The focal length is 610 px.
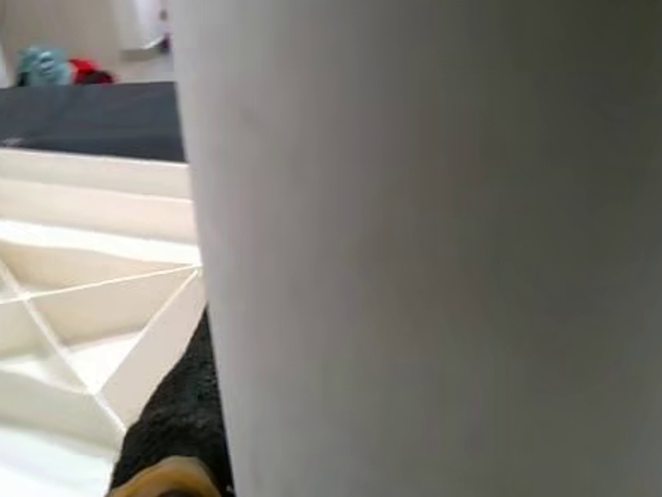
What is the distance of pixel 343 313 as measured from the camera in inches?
2.05

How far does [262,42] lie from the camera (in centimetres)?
4.6

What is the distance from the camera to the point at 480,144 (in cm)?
4.3

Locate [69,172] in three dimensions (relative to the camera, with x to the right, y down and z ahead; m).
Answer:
(-0.158, -0.046, 0.366)

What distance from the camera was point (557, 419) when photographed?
0.172 feet

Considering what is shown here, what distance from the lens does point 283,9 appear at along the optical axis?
4.4 centimetres

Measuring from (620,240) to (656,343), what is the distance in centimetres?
1.1

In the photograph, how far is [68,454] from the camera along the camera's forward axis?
217 mm

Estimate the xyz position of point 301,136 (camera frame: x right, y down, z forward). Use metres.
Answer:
(-0.002, -0.009, 0.047)

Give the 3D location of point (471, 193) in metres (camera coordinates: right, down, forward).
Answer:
(0.010, -0.004, 0.045)

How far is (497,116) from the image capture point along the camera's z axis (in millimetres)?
42

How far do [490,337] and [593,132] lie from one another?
18 millimetres

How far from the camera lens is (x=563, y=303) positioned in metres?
0.05

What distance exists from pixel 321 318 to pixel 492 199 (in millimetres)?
18

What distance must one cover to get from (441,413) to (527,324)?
12mm

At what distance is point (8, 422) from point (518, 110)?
24.3cm

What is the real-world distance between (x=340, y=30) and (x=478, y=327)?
2.5cm

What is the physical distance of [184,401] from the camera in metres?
0.07
